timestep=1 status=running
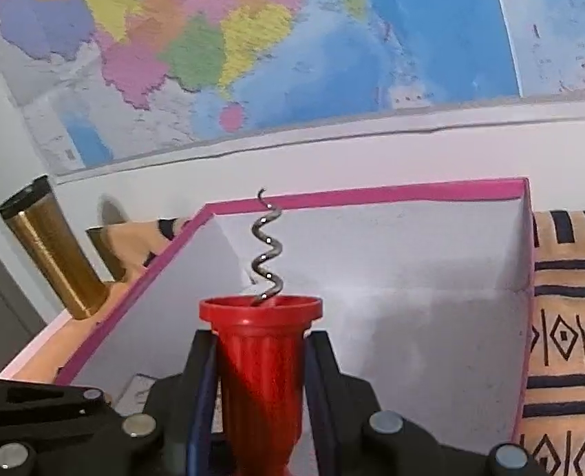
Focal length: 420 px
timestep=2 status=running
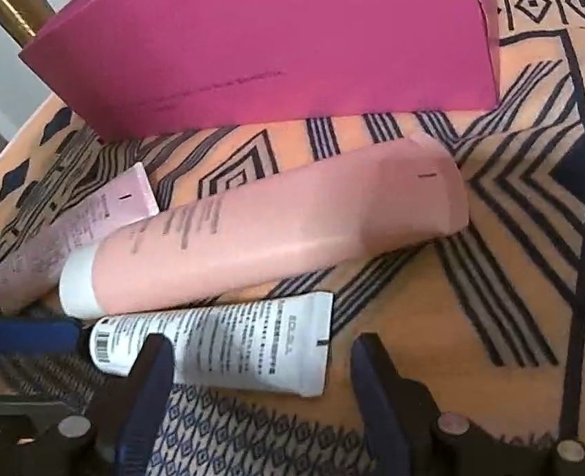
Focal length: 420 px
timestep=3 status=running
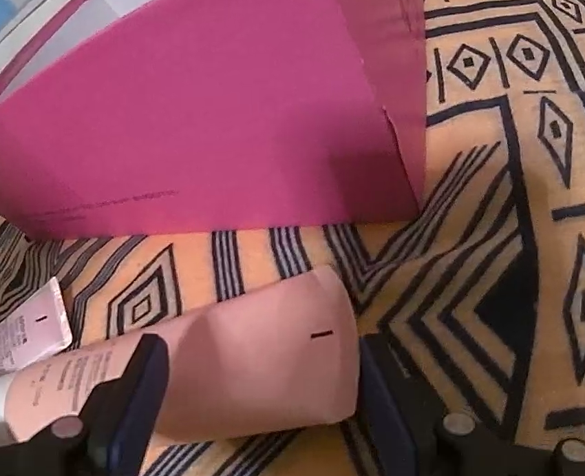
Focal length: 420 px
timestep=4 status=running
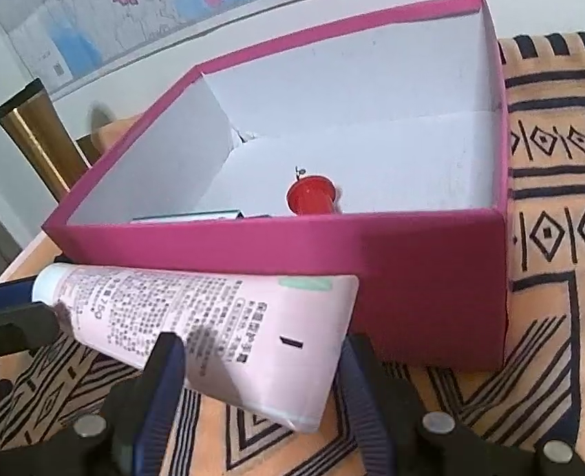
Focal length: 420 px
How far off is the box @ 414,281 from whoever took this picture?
6.1 inches

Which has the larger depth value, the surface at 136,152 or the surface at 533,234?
the surface at 136,152

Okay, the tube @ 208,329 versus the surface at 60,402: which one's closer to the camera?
the tube @ 208,329

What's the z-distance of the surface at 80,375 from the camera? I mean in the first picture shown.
11.0 inches

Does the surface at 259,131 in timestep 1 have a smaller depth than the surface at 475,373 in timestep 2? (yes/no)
no

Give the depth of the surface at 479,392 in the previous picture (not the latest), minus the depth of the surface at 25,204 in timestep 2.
-8.7 inches

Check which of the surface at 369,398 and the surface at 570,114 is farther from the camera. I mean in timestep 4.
the surface at 570,114

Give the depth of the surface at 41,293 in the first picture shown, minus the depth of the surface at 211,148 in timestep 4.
35.3 inches

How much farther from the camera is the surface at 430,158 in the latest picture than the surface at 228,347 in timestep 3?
7.5 inches

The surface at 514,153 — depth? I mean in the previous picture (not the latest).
5.5 inches

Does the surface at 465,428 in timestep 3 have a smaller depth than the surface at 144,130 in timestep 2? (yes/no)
yes

